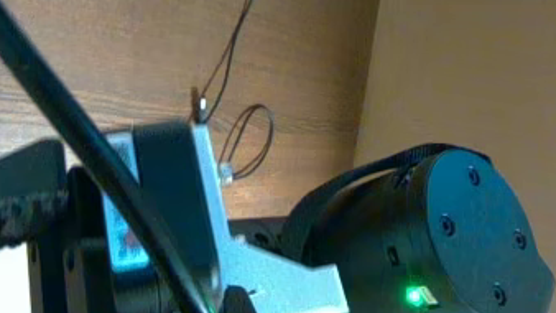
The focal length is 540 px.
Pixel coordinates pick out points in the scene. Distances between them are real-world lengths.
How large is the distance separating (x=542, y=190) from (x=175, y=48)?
65.2cm

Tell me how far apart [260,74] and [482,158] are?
1.805 feet

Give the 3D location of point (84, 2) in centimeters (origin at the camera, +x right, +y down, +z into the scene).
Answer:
(-17.9, -14.2, 47.1)

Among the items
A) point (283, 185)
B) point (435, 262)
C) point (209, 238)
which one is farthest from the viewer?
point (283, 185)

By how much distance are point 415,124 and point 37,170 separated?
0.896 m

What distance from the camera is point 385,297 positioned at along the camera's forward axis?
0.597 feet

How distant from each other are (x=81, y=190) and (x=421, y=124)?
0.890 m

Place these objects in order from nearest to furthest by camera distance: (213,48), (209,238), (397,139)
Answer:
(209,238) < (213,48) < (397,139)

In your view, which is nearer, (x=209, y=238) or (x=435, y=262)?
(x=209, y=238)

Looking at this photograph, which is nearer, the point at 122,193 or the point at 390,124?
the point at 122,193

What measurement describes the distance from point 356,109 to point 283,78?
0.265 m

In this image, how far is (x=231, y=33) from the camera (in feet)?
2.161

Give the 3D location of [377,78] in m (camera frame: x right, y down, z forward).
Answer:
(0.185, -0.149, 1.027)

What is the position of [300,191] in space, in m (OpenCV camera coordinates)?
(0.034, 0.056, 0.880)

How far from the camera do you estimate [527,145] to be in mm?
916

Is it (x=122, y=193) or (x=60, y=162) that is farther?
(x=60, y=162)

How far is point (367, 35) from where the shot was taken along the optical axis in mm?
992

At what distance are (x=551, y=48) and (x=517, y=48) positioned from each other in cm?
5.0

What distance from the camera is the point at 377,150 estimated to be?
1027 mm

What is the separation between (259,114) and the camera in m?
0.744

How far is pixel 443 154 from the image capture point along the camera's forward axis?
0.605 ft

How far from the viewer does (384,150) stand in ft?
3.352

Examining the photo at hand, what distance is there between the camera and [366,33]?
0.983 m
